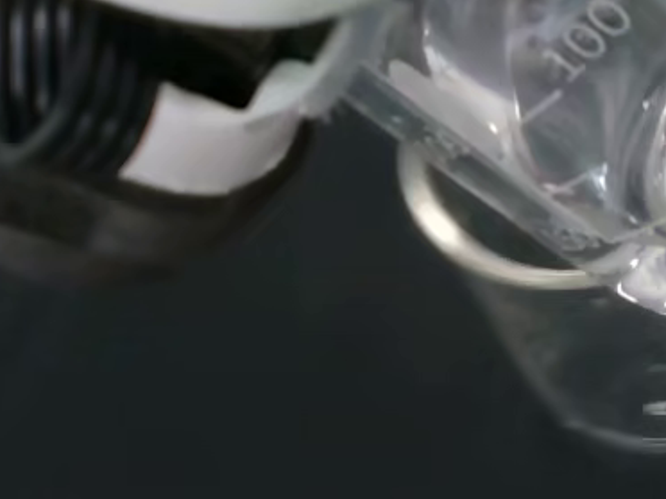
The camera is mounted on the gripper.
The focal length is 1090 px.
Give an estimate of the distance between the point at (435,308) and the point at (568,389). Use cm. 4.5cm
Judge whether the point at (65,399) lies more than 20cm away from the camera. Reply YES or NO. YES
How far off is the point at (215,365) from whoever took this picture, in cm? 33.3cm
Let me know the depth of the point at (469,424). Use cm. 29.4cm
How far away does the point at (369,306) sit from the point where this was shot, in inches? 12.7in
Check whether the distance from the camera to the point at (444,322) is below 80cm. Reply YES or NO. YES
